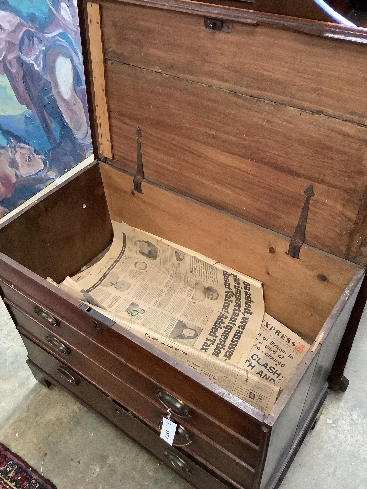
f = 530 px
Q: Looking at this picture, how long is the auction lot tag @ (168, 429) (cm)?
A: approx. 10.0 cm
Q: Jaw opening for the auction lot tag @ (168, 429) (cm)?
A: approx. 4.2 cm
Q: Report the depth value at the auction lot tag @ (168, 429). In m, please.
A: approx. 1.509 m
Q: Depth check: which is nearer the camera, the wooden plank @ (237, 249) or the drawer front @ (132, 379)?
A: the drawer front
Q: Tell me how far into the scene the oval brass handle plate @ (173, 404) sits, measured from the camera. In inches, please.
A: approx. 56.1 in
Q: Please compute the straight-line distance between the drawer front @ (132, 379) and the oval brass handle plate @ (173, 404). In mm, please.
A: approx. 164 mm
